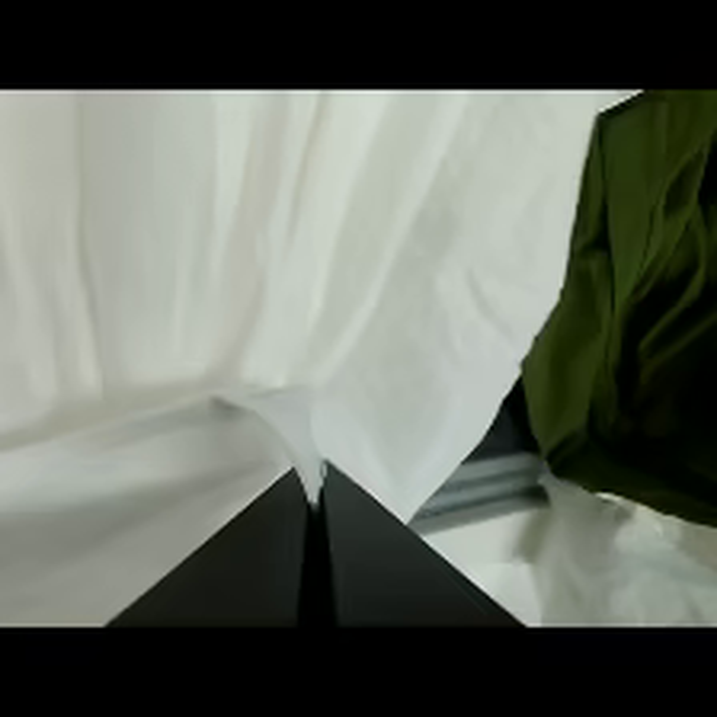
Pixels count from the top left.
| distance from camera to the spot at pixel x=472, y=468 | 50.3 cm. |
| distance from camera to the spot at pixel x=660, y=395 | 52.3 cm. |
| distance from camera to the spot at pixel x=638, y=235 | 43.7 cm. |
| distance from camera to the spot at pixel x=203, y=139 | 17.6 cm. |
